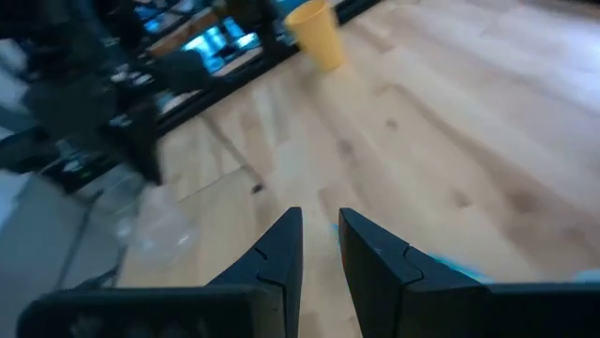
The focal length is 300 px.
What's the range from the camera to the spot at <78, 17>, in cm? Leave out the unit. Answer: 23.5
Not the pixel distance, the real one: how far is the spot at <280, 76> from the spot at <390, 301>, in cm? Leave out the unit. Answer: 62.7
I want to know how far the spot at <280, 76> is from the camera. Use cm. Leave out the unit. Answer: 65.0
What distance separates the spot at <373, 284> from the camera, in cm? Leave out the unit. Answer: 7.6
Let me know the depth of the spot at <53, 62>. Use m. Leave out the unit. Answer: 0.230
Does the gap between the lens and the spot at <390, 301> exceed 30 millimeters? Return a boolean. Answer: true
